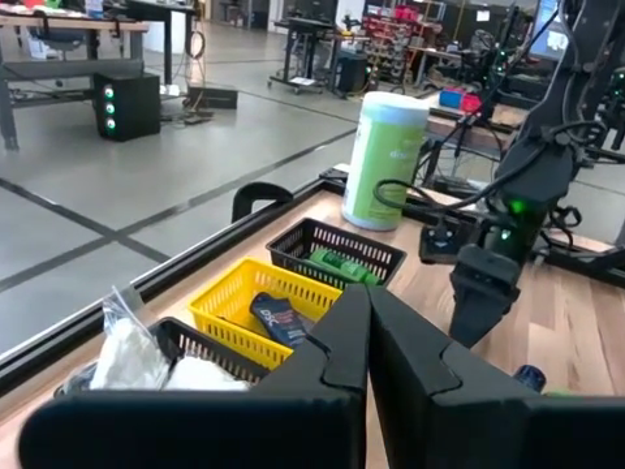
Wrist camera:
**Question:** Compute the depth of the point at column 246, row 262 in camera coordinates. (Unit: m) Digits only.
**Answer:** 0.49

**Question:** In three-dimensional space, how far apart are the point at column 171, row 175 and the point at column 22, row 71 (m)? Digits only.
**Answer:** 1.29

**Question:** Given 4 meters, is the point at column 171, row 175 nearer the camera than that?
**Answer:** yes

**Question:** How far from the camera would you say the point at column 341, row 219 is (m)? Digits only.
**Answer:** 0.75

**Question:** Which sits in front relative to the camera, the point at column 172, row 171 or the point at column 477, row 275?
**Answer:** point at column 477, row 275

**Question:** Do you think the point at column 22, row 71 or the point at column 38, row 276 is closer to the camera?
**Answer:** point at column 38, row 276

